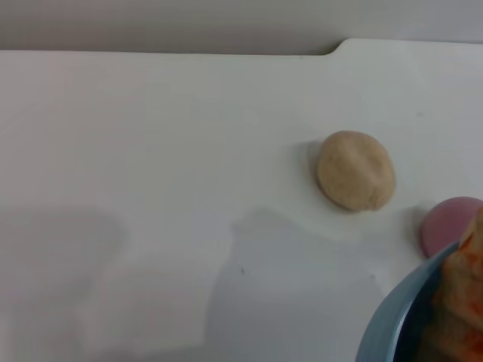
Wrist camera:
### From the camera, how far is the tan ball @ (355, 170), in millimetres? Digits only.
342

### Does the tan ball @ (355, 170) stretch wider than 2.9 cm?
Yes.

